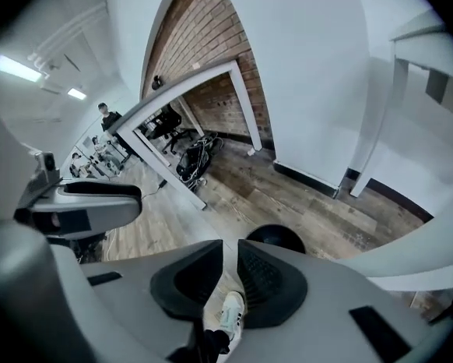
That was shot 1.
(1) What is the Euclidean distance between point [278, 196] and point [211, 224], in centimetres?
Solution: The estimated distance from point [211, 224] to point [278, 196] is 48.5cm.
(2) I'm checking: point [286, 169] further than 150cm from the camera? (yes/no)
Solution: No.
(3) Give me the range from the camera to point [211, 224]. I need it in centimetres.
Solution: Point [211, 224] has a depth from the camera of 78.3cm.
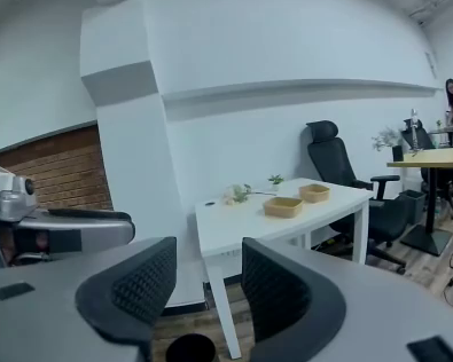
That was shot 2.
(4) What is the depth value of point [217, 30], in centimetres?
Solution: The distance between the camera and point [217, 30] comes out to 93.0cm.
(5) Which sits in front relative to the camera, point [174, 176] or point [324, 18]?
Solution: Comparing point [174, 176] with point [324, 18], the nearer to the camera is point [174, 176].
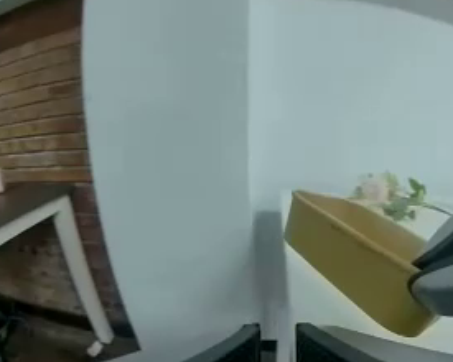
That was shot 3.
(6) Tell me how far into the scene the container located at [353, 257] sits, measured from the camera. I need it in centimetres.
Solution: The distance from the camera to the container located at [353, 257] is 14.8cm.
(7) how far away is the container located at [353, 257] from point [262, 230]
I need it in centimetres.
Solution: A string stretched from point [262, 230] to the container located at [353, 257] would measure 66.4cm.
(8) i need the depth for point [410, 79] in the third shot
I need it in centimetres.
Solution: The camera sees point [410, 79] in the third shot at a depth of 60.9cm.
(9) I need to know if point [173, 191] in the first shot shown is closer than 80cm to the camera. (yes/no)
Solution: No.
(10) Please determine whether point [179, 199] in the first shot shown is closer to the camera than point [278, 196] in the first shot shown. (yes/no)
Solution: No.
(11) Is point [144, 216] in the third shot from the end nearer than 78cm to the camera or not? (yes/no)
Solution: No.
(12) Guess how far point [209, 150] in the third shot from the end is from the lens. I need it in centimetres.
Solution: The range from the camera to point [209, 150] in the third shot from the end is 128.1cm.
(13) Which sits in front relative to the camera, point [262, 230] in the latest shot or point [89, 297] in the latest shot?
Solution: Checking point [262, 230] in the latest shot against point [89, 297] in the latest shot, the one with less depth is point [262, 230] in the latest shot.
